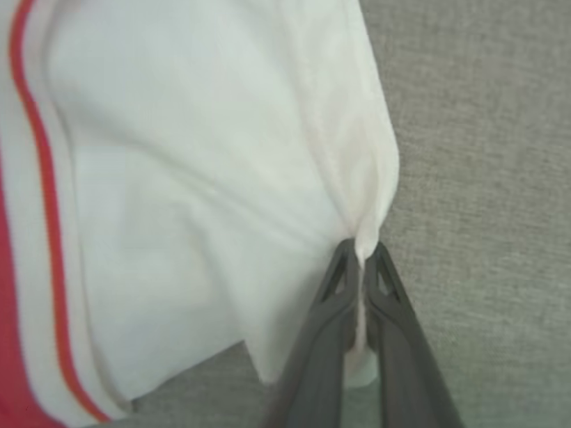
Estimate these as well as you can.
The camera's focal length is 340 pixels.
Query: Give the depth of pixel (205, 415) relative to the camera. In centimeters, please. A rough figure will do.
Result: 10 cm.
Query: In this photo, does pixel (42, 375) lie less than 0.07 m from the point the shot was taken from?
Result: Nope.
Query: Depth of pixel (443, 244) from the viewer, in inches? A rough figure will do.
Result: 4 in.
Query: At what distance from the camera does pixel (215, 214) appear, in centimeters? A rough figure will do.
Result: 10 cm.
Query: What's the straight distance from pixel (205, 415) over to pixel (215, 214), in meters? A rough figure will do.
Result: 0.06 m.
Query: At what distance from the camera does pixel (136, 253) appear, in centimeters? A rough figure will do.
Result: 10 cm.
